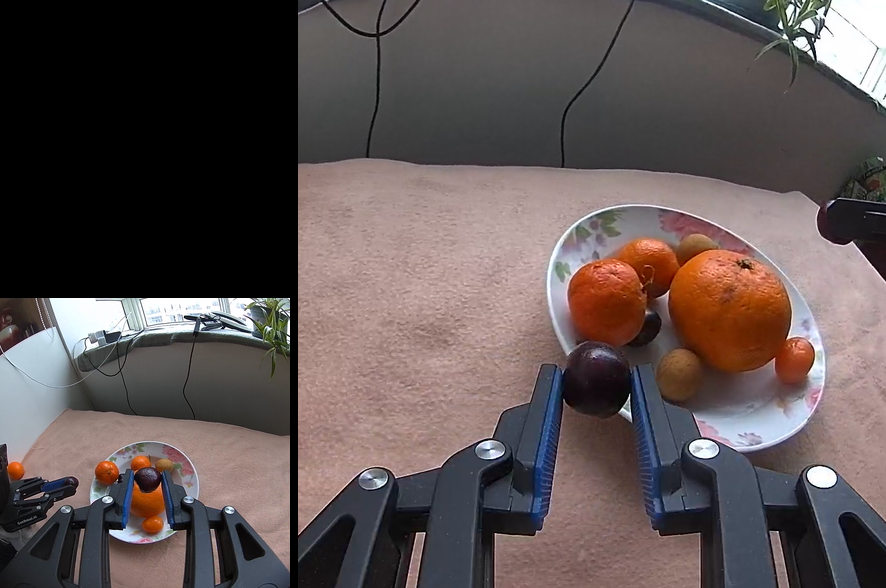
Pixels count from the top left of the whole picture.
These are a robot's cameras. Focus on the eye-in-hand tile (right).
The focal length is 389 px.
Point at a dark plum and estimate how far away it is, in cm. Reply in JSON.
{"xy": [597, 379], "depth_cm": 11.2}
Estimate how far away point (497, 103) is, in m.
0.40
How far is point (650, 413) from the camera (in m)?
0.09
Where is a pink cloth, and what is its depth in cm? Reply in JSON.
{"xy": [320, 310], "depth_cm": 17.2}
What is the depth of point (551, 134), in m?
0.46
